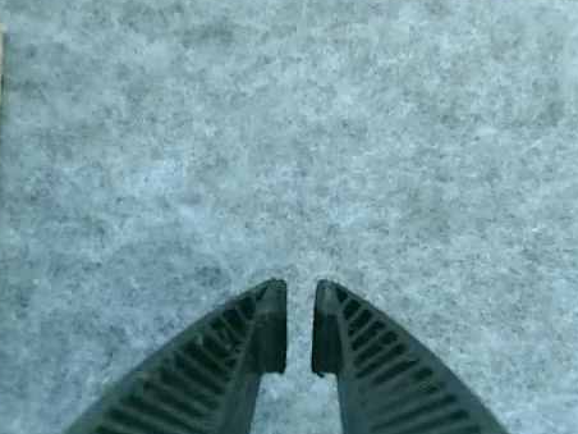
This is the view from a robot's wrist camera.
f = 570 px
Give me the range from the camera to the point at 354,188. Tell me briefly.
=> Around 15.2 cm.
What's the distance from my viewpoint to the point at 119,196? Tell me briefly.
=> Close to 15.1 cm.
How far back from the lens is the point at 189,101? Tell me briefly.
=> Roughly 15.7 cm from the viewpoint.
